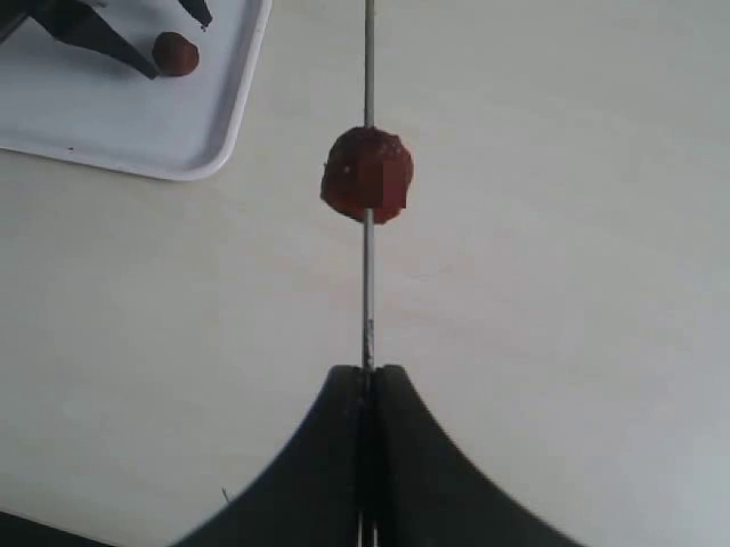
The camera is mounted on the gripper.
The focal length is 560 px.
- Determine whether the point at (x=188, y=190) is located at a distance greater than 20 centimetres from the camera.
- yes
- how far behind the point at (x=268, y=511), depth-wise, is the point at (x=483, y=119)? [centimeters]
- 31.3 centimetres
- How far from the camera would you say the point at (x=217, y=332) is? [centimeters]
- 33.3 centimetres
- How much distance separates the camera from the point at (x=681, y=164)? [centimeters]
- 38.2 centimetres
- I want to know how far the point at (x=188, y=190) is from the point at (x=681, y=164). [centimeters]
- 32.6 centimetres
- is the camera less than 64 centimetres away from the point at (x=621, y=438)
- yes
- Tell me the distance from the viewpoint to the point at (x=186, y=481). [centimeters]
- 31.1 centimetres
